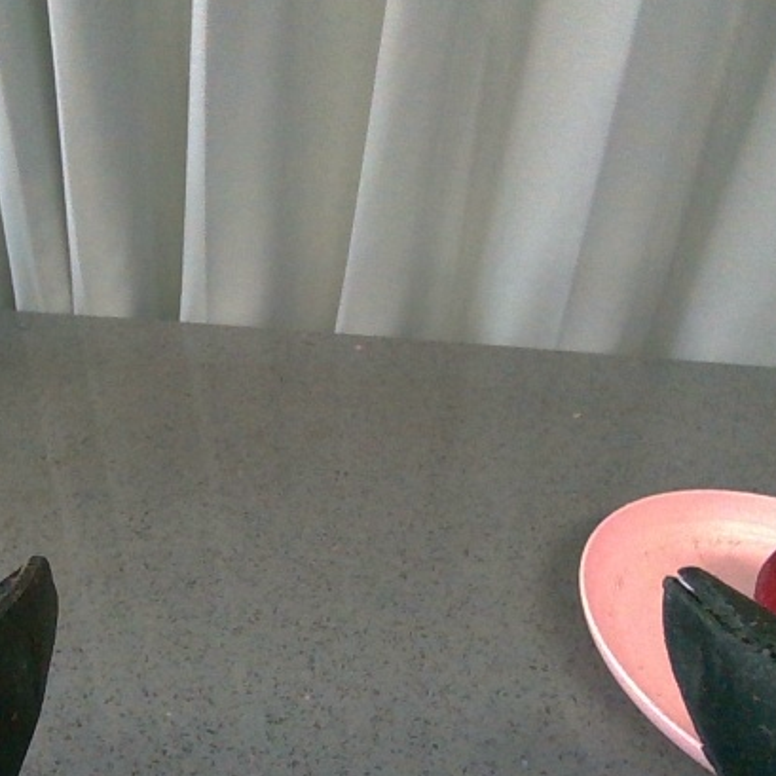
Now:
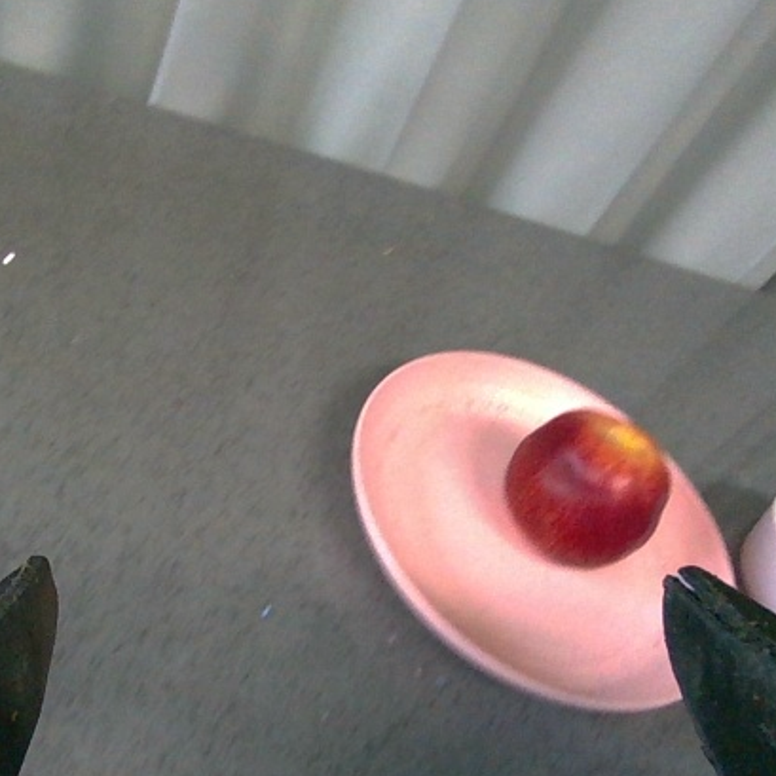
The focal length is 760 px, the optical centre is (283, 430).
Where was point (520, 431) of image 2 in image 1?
[759, 558]
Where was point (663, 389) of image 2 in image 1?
out of view
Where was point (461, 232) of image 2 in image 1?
[648, 386]
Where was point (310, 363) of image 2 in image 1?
[522, 525]
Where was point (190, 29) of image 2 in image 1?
[362, 266]
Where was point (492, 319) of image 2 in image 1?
[701, 460]
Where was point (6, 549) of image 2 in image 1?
[271, 717]
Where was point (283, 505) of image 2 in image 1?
[522, 658]
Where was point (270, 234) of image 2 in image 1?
[461, 418]
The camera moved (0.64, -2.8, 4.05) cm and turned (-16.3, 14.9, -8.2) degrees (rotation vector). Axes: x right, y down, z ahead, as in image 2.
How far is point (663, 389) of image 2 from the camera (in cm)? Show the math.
In image 1: out of view, so can't triangulate
Depth ≈ 55.7 cm
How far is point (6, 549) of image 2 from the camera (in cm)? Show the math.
In image 1: (271, 717)
Lens distortion: small
Corrected for the turn = (271, 717) rotated by (16.3, -14.9, 8.2) degrees = (49, 476)
Disparity in y = 476 - 549 = -73 px
Pixels from centre = 476 - 430 = 46 px
Depth = (focal length × move down - pixels from centre × move ahead) / disparity = (760 × (-2.8) - 46 × 4.05) / (-73) = (-2128 - 186.3) / (-73) = -2314.3 / (-73) = 31.7 cm
